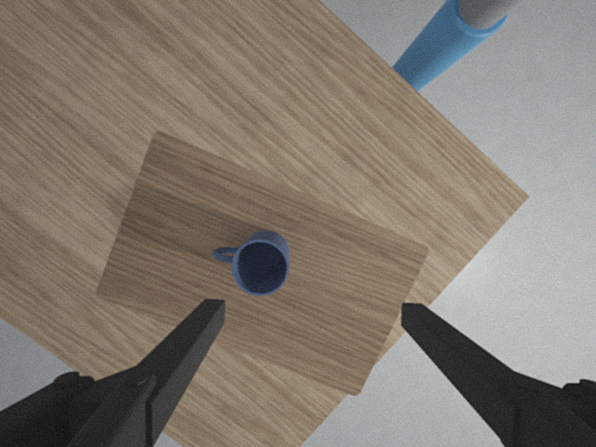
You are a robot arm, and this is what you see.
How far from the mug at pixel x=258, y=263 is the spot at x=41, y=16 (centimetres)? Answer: 50.6 cm
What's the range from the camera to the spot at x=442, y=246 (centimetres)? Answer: 49.5 cm
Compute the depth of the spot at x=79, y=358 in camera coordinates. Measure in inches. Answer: 19.9 in
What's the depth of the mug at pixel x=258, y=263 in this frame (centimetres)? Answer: 48.7 cm
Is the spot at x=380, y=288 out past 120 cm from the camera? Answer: no
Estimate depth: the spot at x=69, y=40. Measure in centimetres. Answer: 44.3 cm
